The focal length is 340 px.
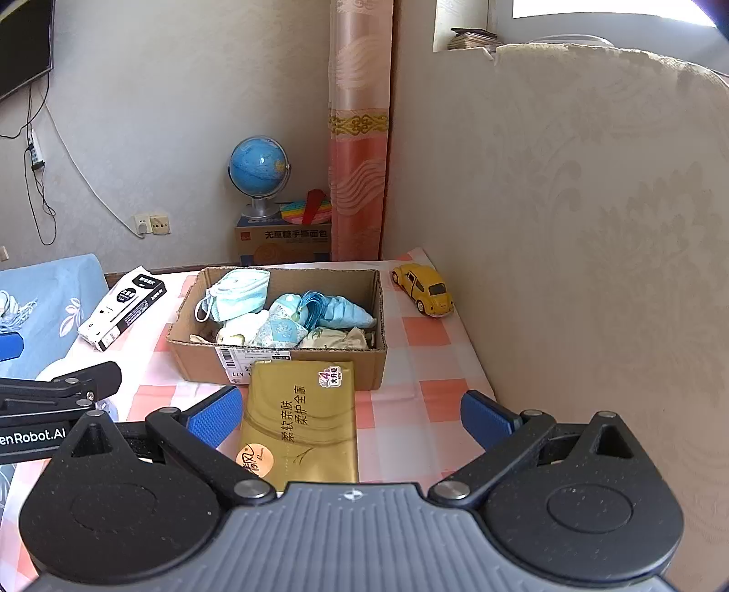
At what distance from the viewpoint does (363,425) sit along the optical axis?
325 mm

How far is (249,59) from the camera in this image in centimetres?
90.5

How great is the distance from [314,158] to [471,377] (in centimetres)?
108.1

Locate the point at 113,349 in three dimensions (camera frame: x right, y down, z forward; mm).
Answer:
(-339, 52, 389)

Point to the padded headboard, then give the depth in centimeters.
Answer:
[592, 228], 20.2 centimeters

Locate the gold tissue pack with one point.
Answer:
(303, 419)

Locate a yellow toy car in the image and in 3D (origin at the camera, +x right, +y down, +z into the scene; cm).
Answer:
(424,289), at (9.5, -3.1, 45.5)

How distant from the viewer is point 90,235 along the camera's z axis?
3.948ft

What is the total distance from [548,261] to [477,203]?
6.30 inches

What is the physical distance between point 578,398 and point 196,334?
40.2 cm

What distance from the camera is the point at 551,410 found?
0.841 feet

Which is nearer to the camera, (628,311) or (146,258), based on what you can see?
(628,311)

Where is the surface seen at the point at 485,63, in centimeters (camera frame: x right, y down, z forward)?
(15.6, -29.7, 30.3)

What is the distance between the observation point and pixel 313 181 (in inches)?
48.87

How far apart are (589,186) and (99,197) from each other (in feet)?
5.34

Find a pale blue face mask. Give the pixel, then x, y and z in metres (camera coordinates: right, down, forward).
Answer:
(237, 292), at (-0.130, -0.023, 0.364)

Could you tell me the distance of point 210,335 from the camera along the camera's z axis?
396 millimetres

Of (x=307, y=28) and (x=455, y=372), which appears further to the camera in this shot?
(x=307, y=28)

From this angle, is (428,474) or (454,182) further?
(454,182)

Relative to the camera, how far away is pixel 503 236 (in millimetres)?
339

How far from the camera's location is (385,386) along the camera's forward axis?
1.196 feet

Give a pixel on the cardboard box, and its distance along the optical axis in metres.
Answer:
(205, 355), 0.320 metres
